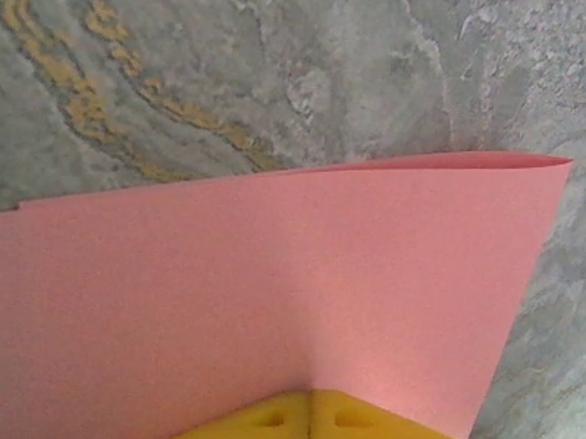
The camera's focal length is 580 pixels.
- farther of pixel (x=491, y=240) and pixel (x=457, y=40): Pixel (x=491, y=240).
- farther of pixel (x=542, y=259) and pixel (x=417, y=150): Pixel (x=542, y=259).
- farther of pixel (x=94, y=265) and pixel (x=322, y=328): Pixel (x=322, y=328).
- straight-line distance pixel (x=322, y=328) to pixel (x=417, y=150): 3.1 centimeters.
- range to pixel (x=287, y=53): 6.5 centimeters.
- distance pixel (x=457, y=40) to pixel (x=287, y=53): 3.4 centimeters.
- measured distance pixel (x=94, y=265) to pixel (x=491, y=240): 7.9 centimeters.
